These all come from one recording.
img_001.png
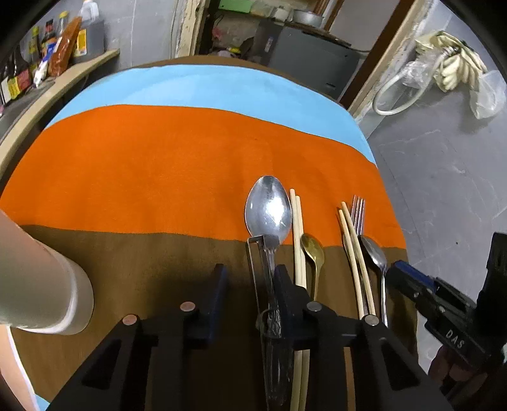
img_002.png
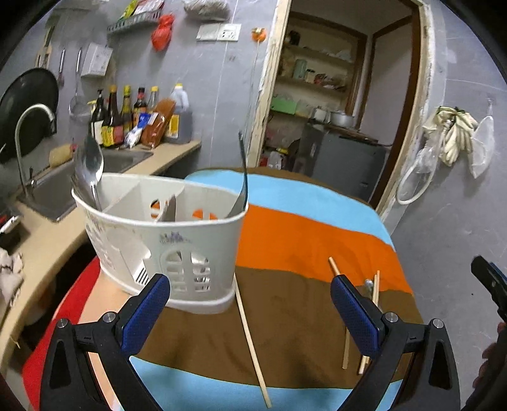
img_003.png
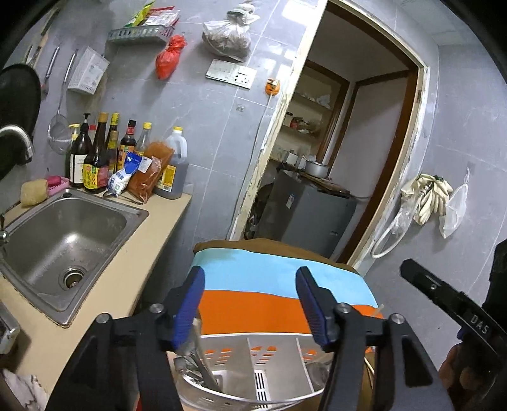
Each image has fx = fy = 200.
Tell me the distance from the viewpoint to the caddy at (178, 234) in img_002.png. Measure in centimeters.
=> 13.2 centimetres
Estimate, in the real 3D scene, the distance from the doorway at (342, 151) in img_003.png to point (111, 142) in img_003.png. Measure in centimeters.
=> 184.1 centimetres
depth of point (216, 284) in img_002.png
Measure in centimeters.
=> 17.9 centimetres
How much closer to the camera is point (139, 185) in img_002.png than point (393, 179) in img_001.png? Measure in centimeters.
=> 43.5 centimetres
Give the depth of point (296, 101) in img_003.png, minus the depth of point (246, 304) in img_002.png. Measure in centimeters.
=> 157.6 centimetres
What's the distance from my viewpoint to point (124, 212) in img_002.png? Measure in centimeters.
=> 16.7 centimetres
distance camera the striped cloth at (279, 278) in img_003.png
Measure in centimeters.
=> 44.2 centimetres
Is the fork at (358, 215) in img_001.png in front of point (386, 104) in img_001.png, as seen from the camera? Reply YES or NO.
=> YES
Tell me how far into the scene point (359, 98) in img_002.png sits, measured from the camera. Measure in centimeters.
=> 141.7 centimetres
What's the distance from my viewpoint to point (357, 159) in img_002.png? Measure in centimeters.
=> 106.8 centimetres
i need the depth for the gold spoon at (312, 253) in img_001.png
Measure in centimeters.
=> 14.4 centimetres
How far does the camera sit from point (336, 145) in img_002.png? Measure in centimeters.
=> 102.9 centimetres
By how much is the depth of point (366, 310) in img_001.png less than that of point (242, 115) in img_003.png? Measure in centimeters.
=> 51.2 centimetres
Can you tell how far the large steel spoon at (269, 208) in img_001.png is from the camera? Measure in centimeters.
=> 14.3 centimetres
